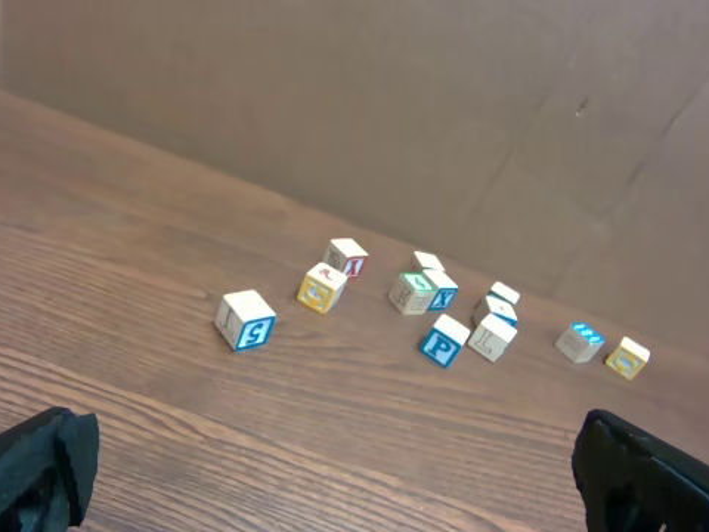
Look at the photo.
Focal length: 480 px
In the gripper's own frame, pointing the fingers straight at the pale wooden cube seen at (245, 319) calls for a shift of 50 mm to the left and 111 mm down.
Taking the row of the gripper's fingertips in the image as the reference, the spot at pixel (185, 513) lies below it.
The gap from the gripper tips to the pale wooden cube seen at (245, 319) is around 250 mm.
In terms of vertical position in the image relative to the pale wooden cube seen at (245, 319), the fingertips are further down.
